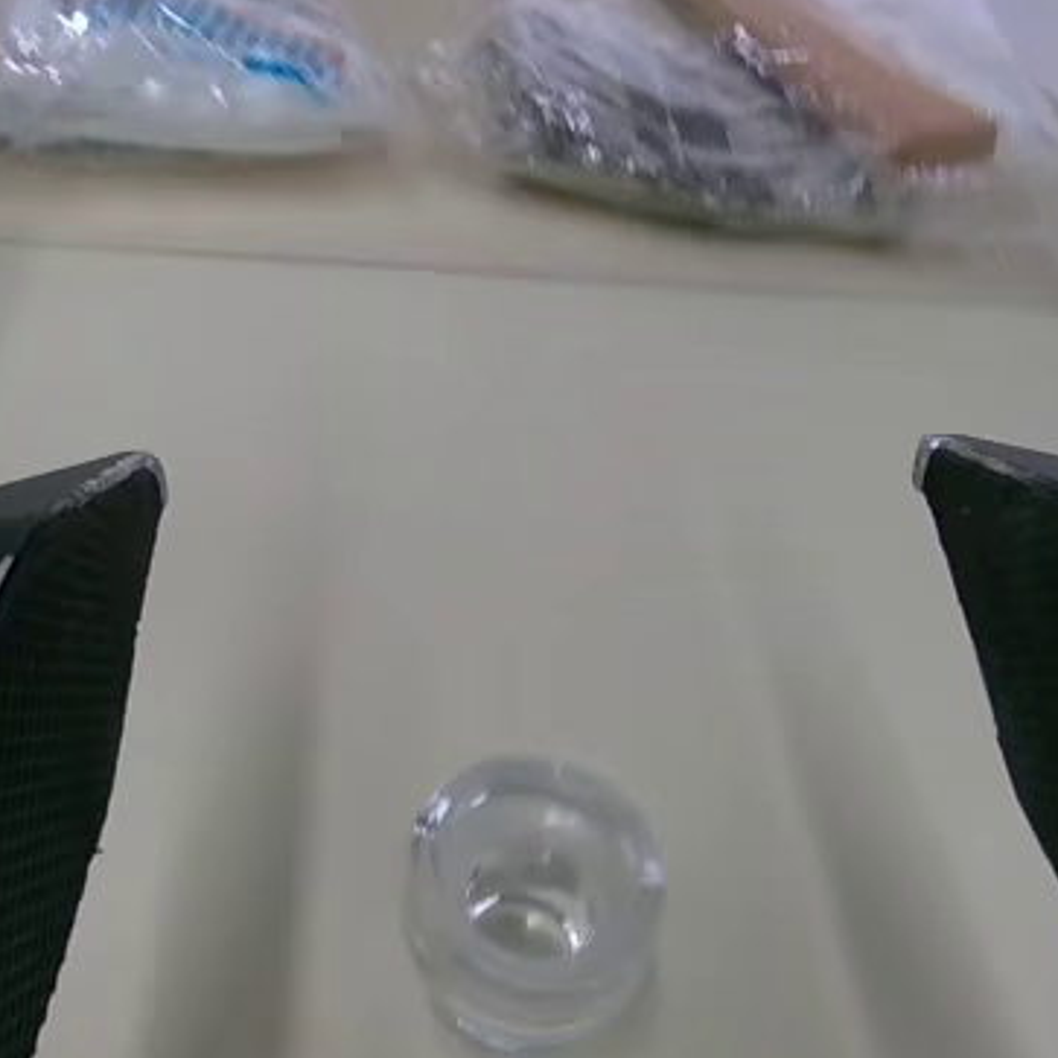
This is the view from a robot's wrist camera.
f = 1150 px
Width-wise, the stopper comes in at 33 mm.
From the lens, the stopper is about 147 mm away.
